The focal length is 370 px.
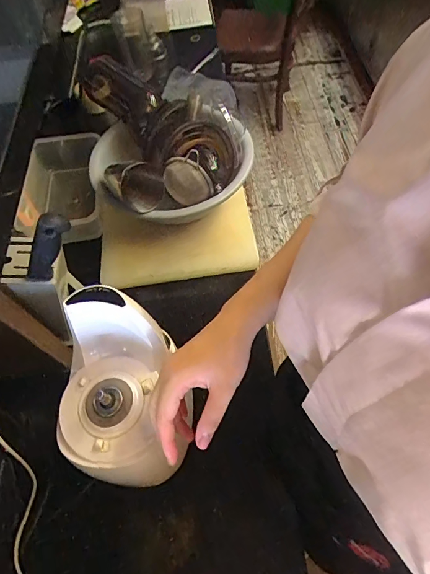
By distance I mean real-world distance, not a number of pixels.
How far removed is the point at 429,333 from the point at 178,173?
0.507 meters

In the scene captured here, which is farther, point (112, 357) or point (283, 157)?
point (283, 157)

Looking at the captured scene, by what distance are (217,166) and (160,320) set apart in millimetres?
306

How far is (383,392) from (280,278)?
0.662ft

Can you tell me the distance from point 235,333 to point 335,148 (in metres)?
1.965

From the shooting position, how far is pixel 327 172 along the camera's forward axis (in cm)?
204.6

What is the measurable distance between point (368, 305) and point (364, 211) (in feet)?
0.203

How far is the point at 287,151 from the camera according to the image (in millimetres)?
2162

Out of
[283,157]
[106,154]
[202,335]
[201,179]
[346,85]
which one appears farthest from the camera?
[346,85]

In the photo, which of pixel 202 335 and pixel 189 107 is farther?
pixel 189 107

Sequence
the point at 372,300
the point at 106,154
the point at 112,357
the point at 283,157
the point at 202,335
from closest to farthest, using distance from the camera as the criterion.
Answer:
the point at 372,300, the point at 202,335, the point at 112,357, the point at 106,154, the point at 283,157

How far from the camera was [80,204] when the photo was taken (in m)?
0.804

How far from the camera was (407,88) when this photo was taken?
240 mm

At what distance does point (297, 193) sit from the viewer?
1981mm

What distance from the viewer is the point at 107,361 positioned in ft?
1.506

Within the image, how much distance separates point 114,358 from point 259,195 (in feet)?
5.549

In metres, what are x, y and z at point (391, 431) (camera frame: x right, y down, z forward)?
(0.096, 0.078, 0.199)

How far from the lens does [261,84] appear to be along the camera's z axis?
2.278 m

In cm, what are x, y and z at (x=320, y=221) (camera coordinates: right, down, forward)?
(7.9, -4.9, 27.5)

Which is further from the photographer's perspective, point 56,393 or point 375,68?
point 375,68

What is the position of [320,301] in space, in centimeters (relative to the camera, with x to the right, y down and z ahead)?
(7.2, 1.0, 24.9)

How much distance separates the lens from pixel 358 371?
0.743 feet

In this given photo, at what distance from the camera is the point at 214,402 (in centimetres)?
35.0
